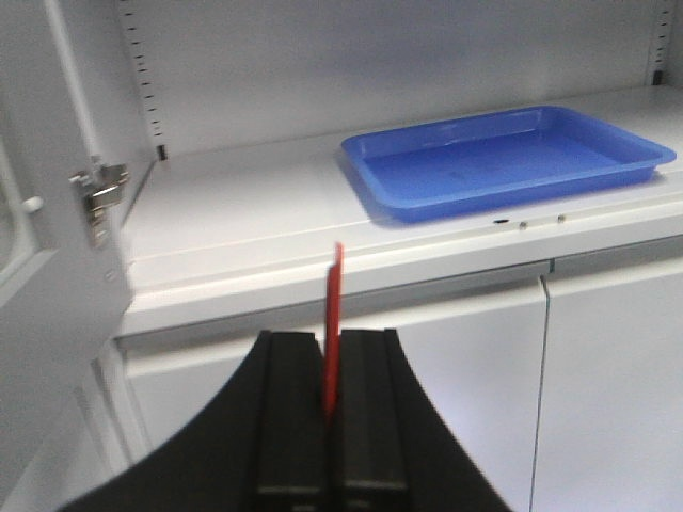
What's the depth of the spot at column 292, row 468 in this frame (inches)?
3.1 in
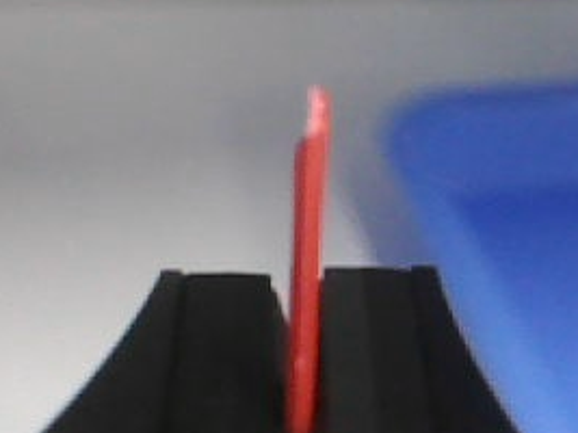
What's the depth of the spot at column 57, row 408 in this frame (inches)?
12.0 in
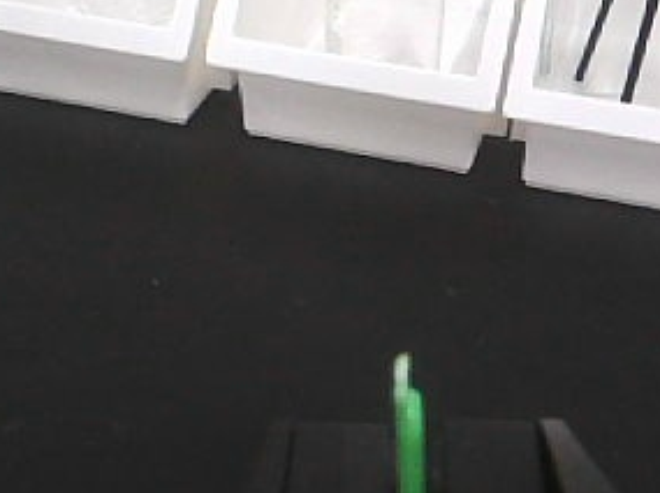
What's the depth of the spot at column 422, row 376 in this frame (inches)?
19.1 in
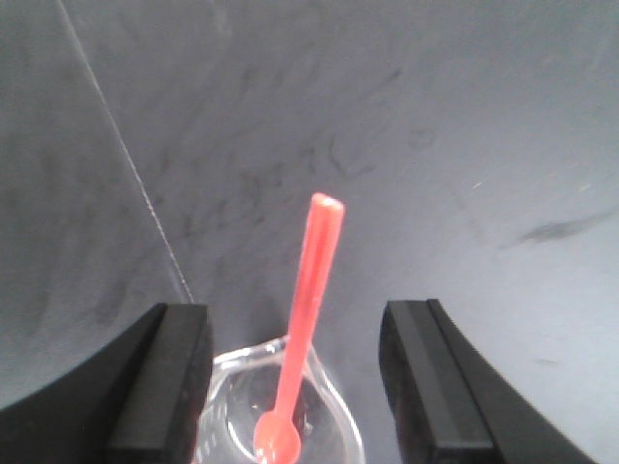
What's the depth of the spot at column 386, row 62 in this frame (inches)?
9.2 in
